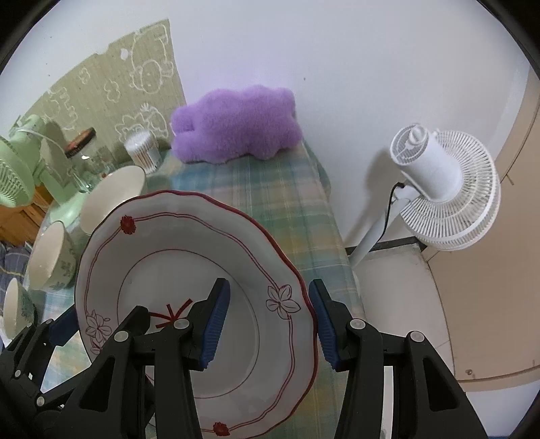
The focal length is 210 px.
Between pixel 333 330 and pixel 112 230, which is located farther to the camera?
pixel 112 230

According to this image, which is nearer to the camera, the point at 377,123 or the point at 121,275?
the point at 121,275

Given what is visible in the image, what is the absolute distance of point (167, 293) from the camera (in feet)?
0.408

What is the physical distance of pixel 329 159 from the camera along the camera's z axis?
1.577 ft

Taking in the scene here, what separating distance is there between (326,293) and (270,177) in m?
0.245

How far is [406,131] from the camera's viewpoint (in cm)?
29.2

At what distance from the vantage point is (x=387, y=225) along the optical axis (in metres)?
0.450

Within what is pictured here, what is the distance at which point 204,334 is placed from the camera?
0.233ft

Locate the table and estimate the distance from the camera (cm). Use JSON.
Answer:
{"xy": [270, 203], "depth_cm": 28.6}

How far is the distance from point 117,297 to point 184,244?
0.074 metres

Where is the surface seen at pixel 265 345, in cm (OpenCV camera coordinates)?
(-0.2, 6.6, 10.7)

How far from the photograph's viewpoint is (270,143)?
0.316 m

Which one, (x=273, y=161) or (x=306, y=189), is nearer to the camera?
(x=306, y=189)

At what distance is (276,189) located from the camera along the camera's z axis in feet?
0.979

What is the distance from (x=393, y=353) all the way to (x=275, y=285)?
0.215 feet

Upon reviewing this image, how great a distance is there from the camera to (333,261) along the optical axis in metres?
0.234

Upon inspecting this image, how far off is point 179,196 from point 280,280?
7.0cm

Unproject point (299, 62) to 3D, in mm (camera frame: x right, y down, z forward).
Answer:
(56, -298, 278)
